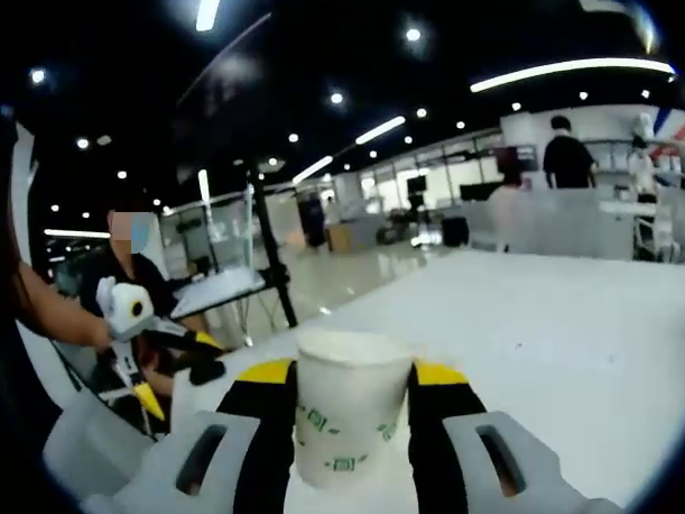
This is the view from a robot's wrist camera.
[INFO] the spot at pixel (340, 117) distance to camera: 3.6 m
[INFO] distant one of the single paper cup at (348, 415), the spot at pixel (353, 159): the spot at pixel (353, 159)
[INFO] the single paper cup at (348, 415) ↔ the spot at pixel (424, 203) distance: 5.0 m
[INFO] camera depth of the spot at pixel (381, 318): 0.6 m
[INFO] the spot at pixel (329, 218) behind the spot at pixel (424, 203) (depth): 0.9 m
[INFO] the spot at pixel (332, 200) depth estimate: 5.5 m
